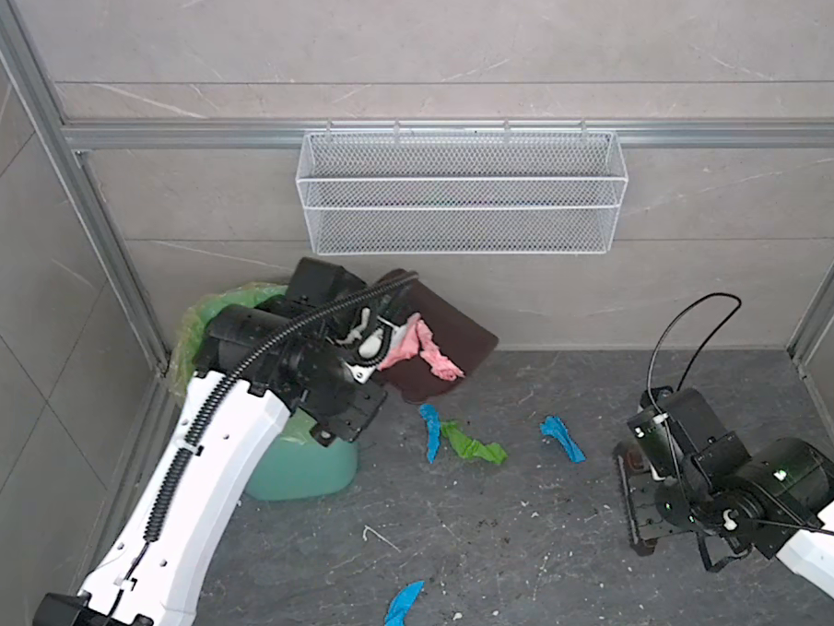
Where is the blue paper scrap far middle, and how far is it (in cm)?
(554, 426), 110.7 cm
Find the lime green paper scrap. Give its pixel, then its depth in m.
(488, 451), 1.069 m
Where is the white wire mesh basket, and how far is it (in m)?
(358, 194), 0.913 m
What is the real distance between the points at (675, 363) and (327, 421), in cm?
77.7
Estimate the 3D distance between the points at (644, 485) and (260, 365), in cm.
39.8
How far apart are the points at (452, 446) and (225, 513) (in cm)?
63.1
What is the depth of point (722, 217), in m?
1.055
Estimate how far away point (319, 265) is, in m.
0.568
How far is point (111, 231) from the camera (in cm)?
104.7
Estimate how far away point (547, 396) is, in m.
1.174
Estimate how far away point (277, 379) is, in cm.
49.0
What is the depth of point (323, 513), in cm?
102.1
